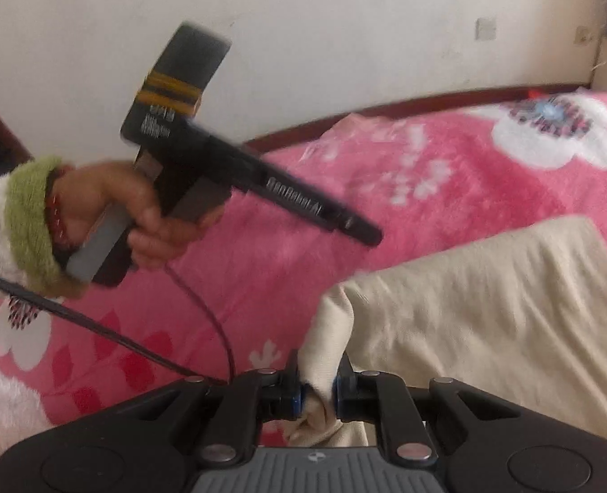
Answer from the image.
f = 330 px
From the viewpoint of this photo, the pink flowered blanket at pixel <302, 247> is 11.0 inches away.
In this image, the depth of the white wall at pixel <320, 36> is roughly 34.0 inches.
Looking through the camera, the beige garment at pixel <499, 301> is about 6.7 inches away.
